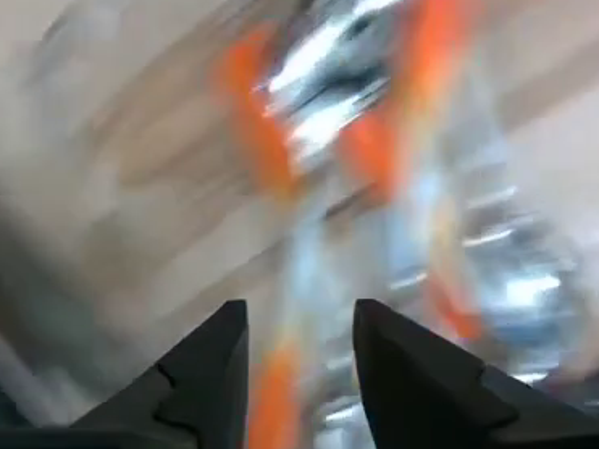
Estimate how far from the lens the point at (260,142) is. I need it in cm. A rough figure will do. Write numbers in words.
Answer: seventeen centimetres
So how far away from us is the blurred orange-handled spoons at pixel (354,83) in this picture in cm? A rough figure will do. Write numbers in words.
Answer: seventeen centimetres
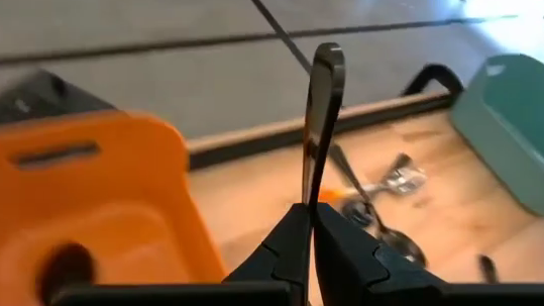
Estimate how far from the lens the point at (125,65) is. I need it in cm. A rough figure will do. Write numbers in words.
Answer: one hundred sixty-six centimetres
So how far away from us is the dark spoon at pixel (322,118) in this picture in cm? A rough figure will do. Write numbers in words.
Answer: nine centimetres
